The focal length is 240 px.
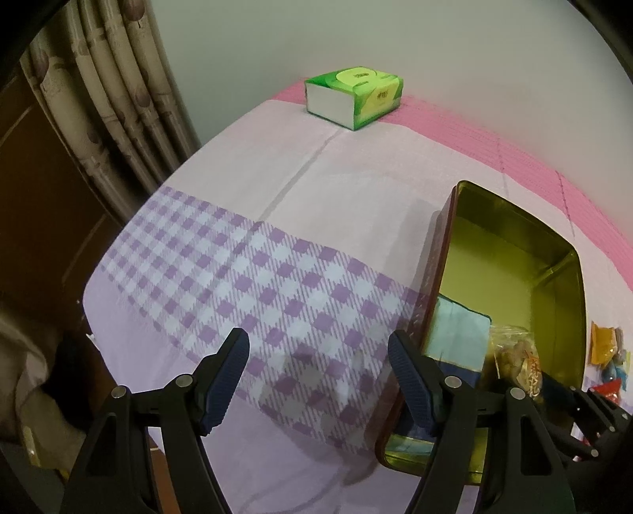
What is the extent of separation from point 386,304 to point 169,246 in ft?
0.703

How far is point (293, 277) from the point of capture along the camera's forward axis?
0.637 ft

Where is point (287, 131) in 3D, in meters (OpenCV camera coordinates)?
(-0.042, -0.189, 0.299)

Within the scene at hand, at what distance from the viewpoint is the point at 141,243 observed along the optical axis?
0.221 meters

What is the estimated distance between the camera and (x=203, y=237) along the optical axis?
0.219 meters

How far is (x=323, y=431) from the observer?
13.9 centimetres

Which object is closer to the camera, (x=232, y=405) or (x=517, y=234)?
(x=232, y=405)

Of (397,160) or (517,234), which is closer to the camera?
(517,234)

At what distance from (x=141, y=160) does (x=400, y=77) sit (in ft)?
2.627

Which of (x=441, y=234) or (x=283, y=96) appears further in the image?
(x=283, y=96)

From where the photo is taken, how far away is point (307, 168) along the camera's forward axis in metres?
0.257

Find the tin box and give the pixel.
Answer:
[570,277]

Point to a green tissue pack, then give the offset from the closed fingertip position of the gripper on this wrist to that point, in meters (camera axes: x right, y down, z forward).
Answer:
(354, 97), offset (0.047, -0.250, 0.122)

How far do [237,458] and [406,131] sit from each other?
420mm

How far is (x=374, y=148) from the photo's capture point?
27.5 centimetres

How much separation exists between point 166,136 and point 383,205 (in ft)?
2.775

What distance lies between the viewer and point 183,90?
1.877 ft

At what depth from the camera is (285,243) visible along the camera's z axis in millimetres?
210

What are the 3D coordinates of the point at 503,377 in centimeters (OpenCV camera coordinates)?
(13.7, 8.2, 12.7)
